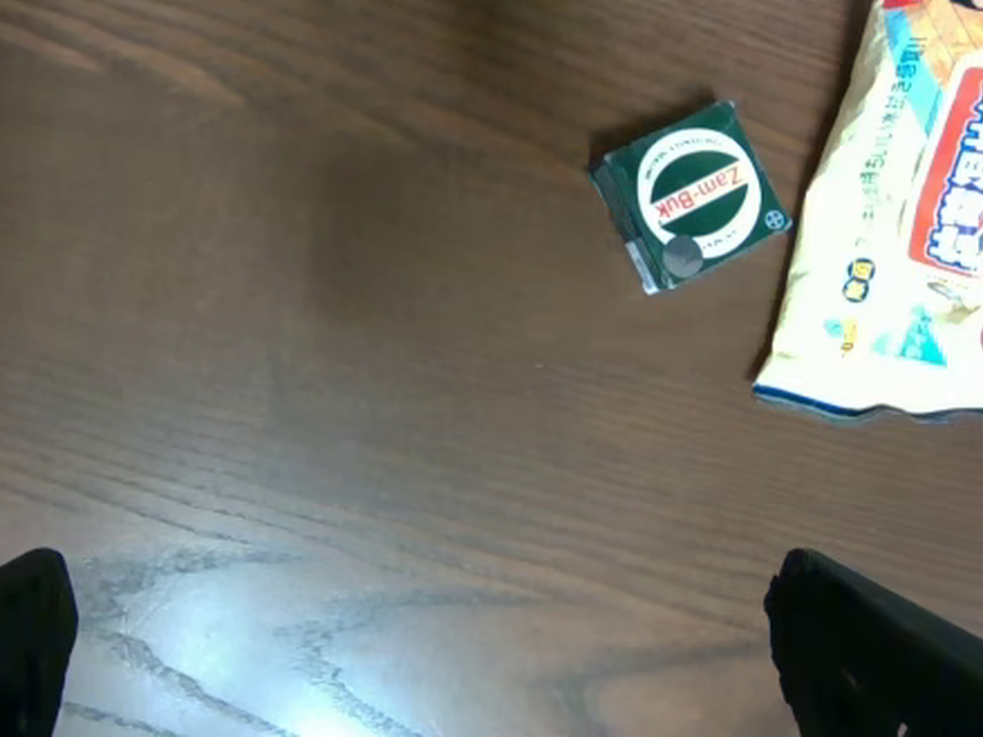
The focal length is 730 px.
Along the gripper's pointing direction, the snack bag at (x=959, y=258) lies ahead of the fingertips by 20.9 centimeters.
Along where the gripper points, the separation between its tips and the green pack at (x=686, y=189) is 23.0 centimeters.
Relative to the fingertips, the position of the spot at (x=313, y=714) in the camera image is lower.
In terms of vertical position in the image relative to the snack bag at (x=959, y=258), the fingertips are further down.
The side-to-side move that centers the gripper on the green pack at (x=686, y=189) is 11.4 centimeters right.
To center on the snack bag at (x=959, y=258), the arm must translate right.
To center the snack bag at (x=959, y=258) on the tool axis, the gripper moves 22.4 centimeters right and 2.9 centimeters down.
